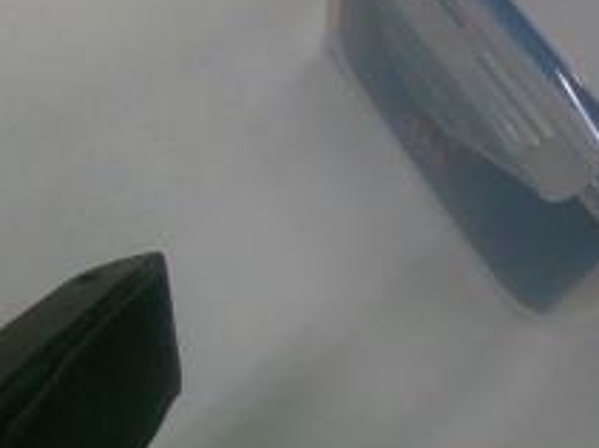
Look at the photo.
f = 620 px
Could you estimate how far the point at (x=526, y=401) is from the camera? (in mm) The depth is 142 millimetres.
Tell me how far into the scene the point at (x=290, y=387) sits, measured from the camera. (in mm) Depth: 141 millimetres.
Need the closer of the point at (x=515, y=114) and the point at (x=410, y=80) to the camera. the point at (x=515, y=114)
